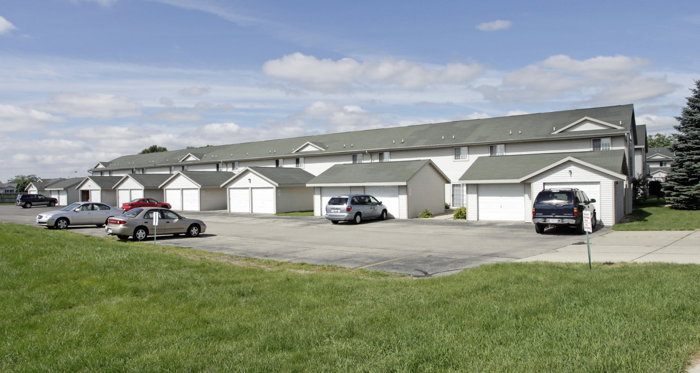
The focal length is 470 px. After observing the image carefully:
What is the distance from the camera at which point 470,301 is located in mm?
7153

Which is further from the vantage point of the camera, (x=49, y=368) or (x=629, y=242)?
(x=629, y=242)

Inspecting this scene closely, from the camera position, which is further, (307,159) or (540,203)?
(307,159)

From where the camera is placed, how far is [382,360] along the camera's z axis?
4715 millimetres

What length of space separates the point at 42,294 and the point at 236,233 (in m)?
14.4

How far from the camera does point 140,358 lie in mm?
4984

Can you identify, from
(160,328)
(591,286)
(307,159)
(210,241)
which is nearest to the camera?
(160,328)

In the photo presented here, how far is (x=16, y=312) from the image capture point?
7.02m

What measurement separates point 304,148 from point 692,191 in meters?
32.0

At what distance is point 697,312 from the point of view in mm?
6140

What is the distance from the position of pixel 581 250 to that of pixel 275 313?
439 inches

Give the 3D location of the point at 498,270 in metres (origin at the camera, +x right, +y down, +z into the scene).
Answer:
(3.26, 1.84, 10.23)

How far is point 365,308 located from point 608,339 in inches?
127

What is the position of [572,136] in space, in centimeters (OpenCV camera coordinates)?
(1549, -348, 3258)

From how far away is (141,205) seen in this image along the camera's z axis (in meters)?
39.7

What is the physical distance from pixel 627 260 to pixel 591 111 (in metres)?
27.5

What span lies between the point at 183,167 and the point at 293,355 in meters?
58.9

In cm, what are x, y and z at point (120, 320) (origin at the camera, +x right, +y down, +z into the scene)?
(-322, 187, 653)

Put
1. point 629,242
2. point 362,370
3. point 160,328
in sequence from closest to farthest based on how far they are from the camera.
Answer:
1. point 362,370
2. point 160,328
3. point 629,242

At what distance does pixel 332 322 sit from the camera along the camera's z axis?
6205mm

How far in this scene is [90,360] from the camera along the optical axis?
497 centimetres

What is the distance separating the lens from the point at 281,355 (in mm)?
4929

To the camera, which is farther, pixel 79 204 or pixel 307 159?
pixel 307 159
